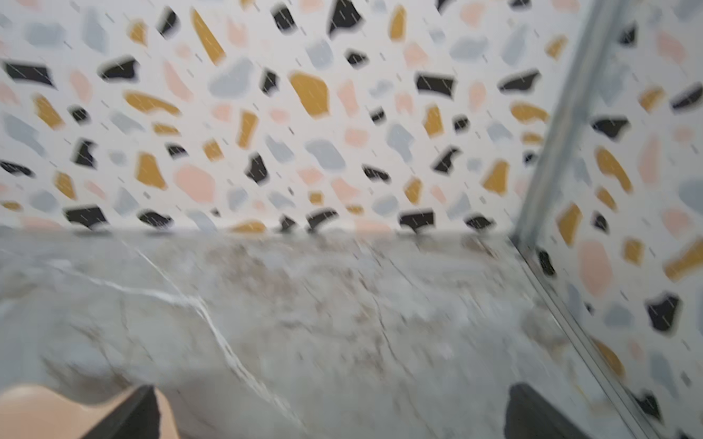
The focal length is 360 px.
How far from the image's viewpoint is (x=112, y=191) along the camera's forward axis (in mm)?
494

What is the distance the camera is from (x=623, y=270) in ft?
1.400

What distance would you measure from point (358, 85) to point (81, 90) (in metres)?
0.347

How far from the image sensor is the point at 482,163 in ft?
1.706

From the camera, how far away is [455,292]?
1.474ft

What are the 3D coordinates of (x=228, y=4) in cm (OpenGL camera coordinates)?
(-14.0, 23.0, -38.5)

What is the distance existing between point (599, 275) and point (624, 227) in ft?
0.219

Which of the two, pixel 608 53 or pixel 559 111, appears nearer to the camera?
pixel 608 53

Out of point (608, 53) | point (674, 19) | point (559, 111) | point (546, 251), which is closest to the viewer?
point (674, 19)

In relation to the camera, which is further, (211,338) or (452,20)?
(452,20)

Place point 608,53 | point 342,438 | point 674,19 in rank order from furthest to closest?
point 608,53
point 674,19
point 342,438

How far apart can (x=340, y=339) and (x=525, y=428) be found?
306 mm

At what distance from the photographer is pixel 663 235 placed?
1.246 feet

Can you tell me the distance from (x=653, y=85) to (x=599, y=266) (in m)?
0.201

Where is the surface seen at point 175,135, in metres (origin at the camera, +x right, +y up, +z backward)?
(-0.236, 0.107, -0.460)

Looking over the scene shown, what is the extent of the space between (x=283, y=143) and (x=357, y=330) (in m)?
0.248

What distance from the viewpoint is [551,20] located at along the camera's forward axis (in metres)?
0.425

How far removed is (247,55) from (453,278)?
36.7cm

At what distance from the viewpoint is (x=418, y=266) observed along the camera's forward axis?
481 mm

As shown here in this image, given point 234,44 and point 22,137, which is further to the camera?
point 22,137

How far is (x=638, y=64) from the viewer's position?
39.8cm

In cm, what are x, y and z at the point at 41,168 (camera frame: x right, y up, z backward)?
(-42.9, 6.7, -46.6)

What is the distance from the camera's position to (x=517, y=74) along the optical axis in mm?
455
